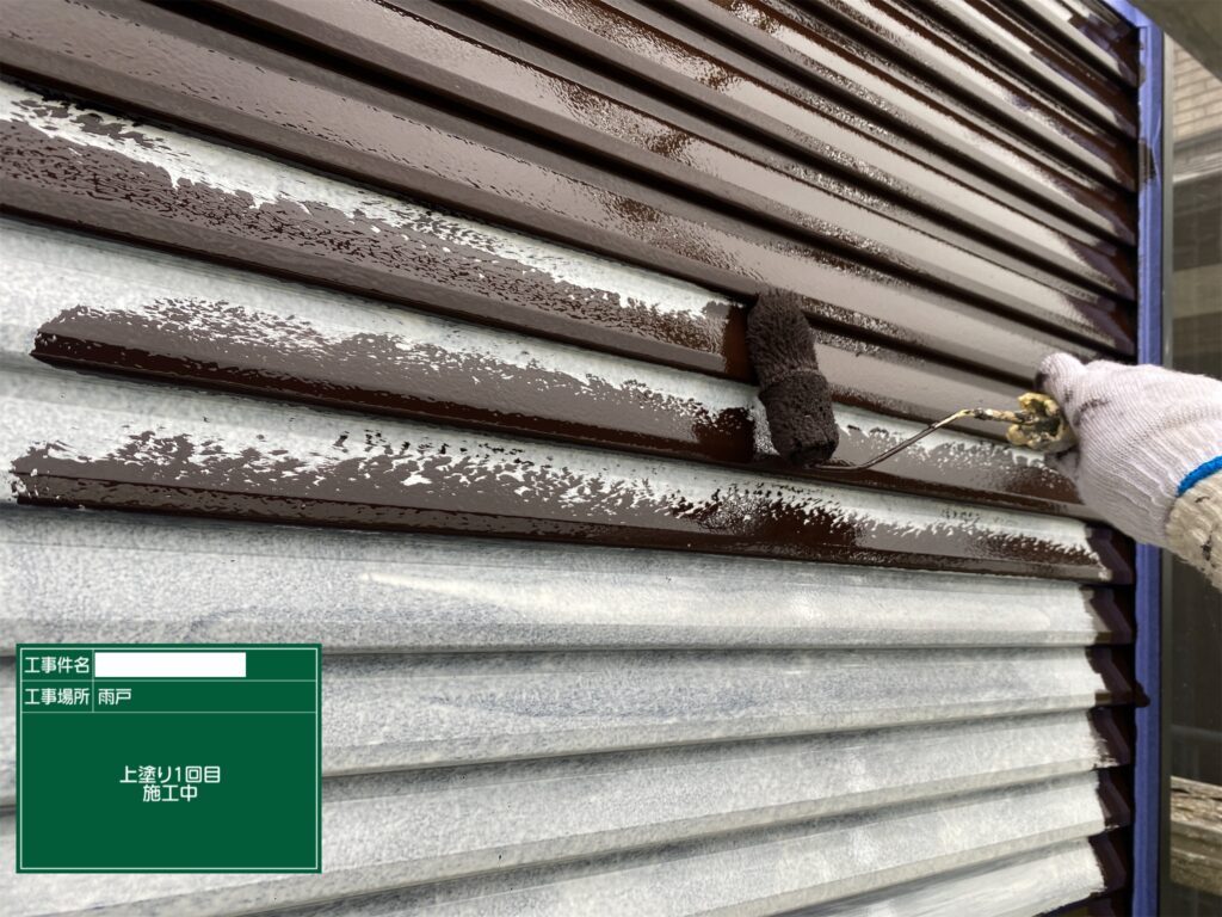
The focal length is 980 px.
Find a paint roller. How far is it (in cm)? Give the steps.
Position in the image: (813, 395)
Opposite edges: (752, 363), (1072, 447)
Size in the image = √((1072 - 752)² + (447 - 363)²) = 331 px
Physical size ≈ 19.0 cm
Distance = focal length × physical size / size in the image = 980 × 19.0 / 331 = 56.3 cm
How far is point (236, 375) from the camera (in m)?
0.413
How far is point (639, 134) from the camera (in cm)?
55.7
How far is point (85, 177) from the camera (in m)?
0.388
